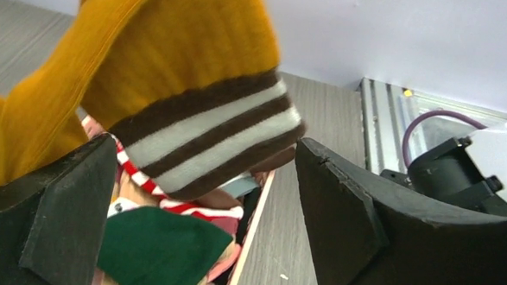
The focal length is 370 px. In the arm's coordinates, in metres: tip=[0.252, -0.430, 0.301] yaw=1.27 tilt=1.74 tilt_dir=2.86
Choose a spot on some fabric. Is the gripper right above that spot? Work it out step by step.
Fabric: at (161, 248)
Where the gripper would land: (205, 143)
Gap right in the picture ≈ -0.017 m
Gap up in the picture ≈ 0.040 m (measured parallel to the ground, though from here the point appears below the landing spot)
Picture right, in the arm's axes = (cos(yaw), sin(yaw)) = (cos(1.27), sin(1.27)) = (0.296, 0.955)
Picture up, in the arm's axes = (-sin(yaw), cos(yaw)) = (-0.955, 0.296)
Move = gap right × picture right + gap up × picture up = -0.017 × (0.296, 0.955) + 0.040 × (-0.955, 0.296) = (-0.043, -0.004) m
Goal = tip + move = (0.252, -0.430) + (-0.043, -0.004) = (0.209, -0.434) m
Distance to move = √((-0.043)² + (-0.004)²) = 0.043 m
Lined up (within 0.02 m)? 0.043 ≥ 0.02, so no
